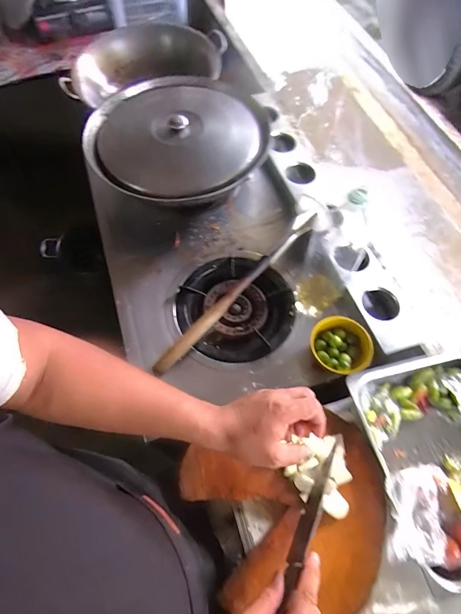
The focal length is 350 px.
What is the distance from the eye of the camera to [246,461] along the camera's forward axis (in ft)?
1.40

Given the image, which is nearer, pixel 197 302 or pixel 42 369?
pixel 42 369

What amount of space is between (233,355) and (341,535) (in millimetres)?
351

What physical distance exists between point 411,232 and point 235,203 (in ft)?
5.92

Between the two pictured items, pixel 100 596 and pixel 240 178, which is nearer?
pixel 100 596

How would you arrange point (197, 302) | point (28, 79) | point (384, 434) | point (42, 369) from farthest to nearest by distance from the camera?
1. point (28, 79)
2. point (197, 302)
3. point (384, 434)
4. point (42, 369)

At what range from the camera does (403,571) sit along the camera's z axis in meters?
0.54

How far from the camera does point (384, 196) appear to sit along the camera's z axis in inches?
91.25

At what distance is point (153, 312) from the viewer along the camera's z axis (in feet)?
2.54

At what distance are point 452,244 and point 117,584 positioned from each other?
2474 millimetres

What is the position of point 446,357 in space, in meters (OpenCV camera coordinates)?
(0.387, 0.090, 0.627)

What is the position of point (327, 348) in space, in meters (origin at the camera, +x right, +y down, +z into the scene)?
(0.190, 0.082, 0.688)

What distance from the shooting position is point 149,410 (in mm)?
416

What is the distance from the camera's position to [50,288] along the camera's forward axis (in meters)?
1.49

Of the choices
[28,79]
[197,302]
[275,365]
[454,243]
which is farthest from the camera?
[454,243]

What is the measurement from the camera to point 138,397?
41.0cm

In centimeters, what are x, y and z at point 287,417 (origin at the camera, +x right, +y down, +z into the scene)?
(7.1, 13.9, 43.7)

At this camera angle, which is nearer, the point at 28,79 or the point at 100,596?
the point at 100,596

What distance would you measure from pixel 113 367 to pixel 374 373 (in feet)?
1.45

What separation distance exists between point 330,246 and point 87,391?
23.62 inches

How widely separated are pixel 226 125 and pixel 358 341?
0.58 meters

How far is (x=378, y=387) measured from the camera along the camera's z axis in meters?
0.62

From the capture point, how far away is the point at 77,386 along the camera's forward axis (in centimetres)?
38.3
